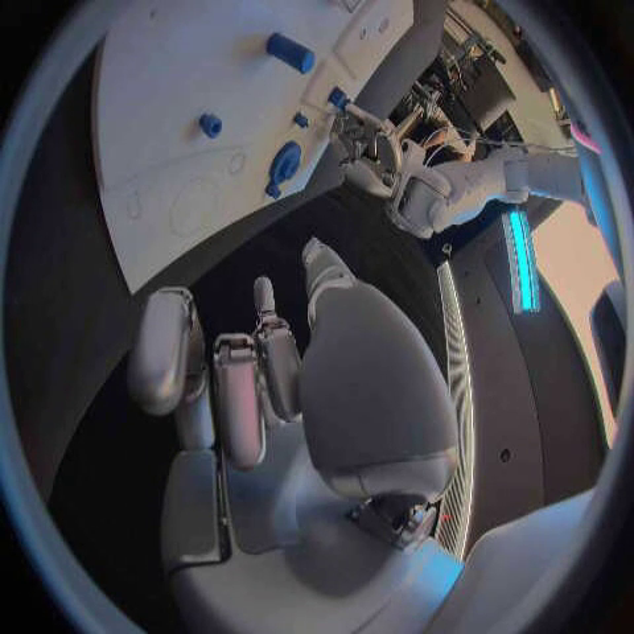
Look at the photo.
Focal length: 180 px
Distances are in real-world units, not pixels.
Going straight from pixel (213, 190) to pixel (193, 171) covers 43 mm.
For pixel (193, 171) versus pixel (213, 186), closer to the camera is pixel (193, 171).
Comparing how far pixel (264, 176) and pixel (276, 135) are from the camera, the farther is pixel (264, 176).
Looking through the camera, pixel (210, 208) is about 181 mm away.
